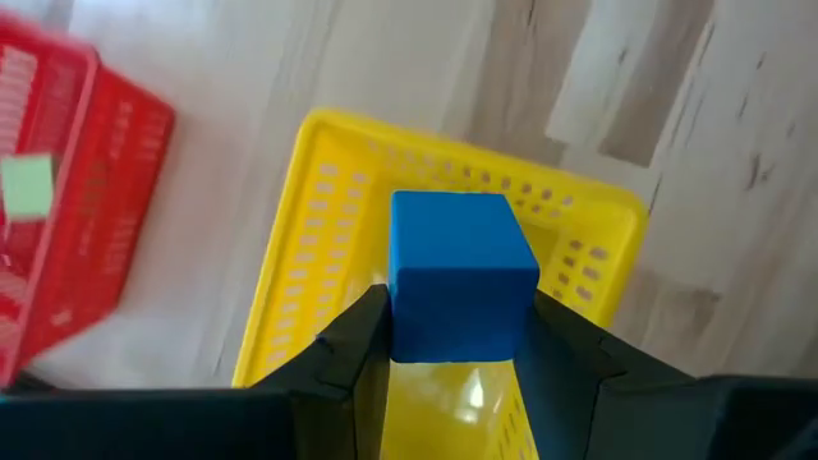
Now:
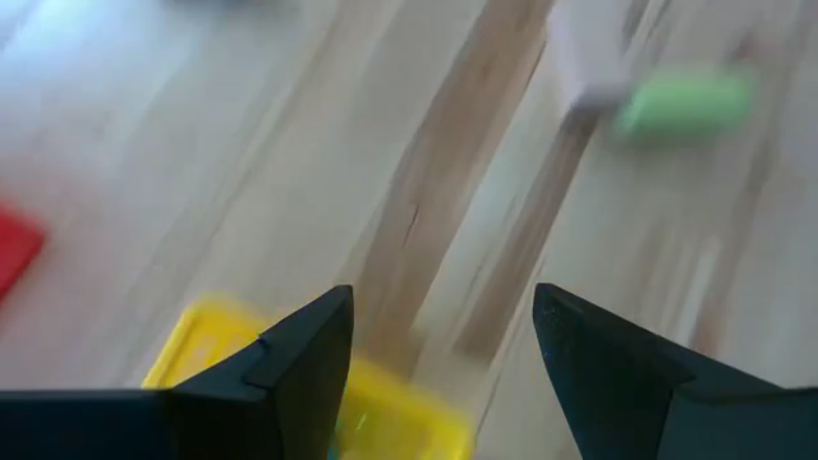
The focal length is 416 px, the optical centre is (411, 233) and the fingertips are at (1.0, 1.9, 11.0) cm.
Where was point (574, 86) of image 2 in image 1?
out of view
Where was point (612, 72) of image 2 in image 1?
out of view
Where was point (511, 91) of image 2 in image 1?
out of view
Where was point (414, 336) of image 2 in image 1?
[551, 141]
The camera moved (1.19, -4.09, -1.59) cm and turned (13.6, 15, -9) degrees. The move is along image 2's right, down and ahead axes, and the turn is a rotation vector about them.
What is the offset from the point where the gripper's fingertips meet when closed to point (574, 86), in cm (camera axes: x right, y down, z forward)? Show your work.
Same point in image 1: out of view, so can't triangulate
Depth by eye ≈ 21.0 cm
Right of the camera = (x − centre x) × depth ÷ focal length = (574 − 411) × 21.0 ÷ 416 = 8.2 cm
Down from the camera = (y − centre y) × depth ÷ focal length = (86 − 233) × 21.0 ÷ 416 = -7.4 cm
From the fingertips = (right, down, depth) − fingertips = (8.2, -7.4, 21.0) − (1.0, 1.9, 11.0) = (7.2, -9.3, 10.0) cm
Would the fingertips close on that exact spot? no
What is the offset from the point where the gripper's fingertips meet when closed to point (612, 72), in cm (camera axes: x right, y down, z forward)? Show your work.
Same point in image 1: out of view, so can't triangulate
Depth by eye ≈ 20.8 cm
Right of the camera ≈ 10.2 cm
Down from the camera ≈ -8.2 cm
From the fingertips = (right, down, depth) − fingertips = (10.2, -8.2, 20.8) − (1.0, 1.9, 11.0) = (9.2, -10.1, 9.8) cm
Would the fingertips close on that exact spot? no
